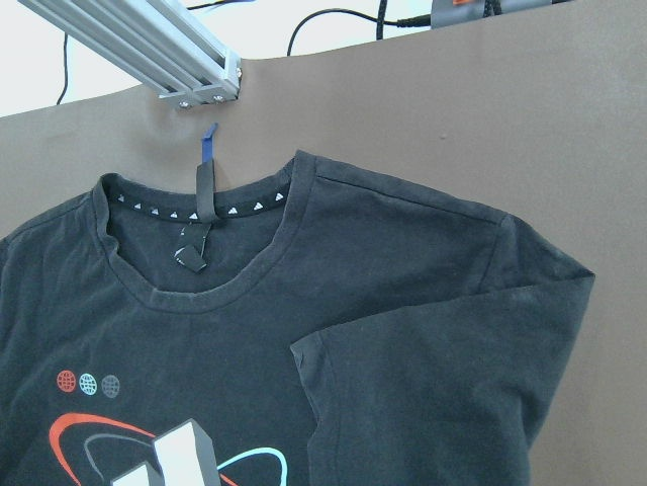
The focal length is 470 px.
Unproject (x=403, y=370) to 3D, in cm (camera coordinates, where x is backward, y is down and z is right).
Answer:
(-27.0, 7.4, 4.6)

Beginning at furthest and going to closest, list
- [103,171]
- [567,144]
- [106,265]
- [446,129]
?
1. [103,171]
2. [106,265]
3. [446,129]
4. [567,144]

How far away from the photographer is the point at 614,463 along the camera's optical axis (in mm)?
240

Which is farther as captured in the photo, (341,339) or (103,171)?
(103,171)

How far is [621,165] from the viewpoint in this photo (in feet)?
0.863

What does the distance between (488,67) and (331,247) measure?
155mm

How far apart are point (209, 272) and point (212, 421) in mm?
106

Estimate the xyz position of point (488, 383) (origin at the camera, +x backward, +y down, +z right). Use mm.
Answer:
(-250, 76, 88)

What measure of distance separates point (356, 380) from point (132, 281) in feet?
0.673

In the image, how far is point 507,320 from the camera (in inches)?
10.27

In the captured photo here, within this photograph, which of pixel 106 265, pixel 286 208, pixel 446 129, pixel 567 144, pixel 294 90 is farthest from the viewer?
pixel 106 265

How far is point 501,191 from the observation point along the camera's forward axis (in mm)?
286

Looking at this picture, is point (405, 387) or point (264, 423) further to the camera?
point (264, 423)

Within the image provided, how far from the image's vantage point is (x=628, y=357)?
246 mm

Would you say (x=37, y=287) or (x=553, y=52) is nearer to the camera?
(x=553, y=52)

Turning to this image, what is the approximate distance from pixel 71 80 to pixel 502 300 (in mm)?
616

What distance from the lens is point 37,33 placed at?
2.203 feet

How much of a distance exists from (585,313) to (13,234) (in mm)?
476

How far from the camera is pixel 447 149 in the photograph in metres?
0.303

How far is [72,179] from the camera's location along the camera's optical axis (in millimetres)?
431

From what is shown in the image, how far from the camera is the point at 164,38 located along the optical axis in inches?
11.67

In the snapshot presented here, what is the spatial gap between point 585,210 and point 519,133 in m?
0.061

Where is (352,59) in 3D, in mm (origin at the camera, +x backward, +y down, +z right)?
(-341, -133, 20)
